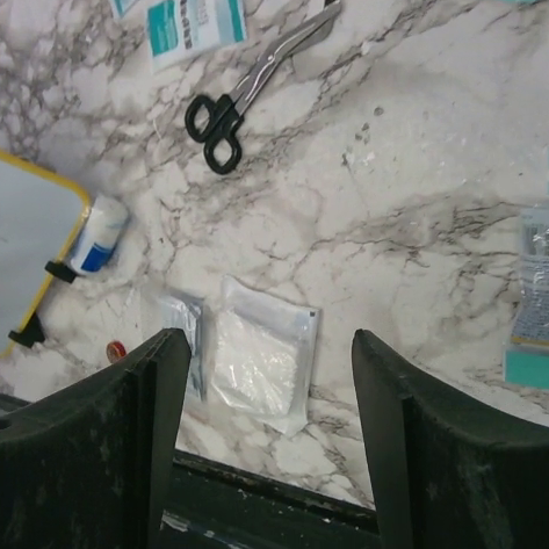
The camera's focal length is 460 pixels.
Query: Which way is the scissors from the fingertips, left or right, and how far?
[A] 3.5 centimeters left
[B] 3.5 centimeters right
Result: [A]
Query: Estimate how far from the lens the scissors is.
[A] 16.7 centimeters
[B] 32.6 centimeters
[C] 8.6 centimeters
Result: [B]
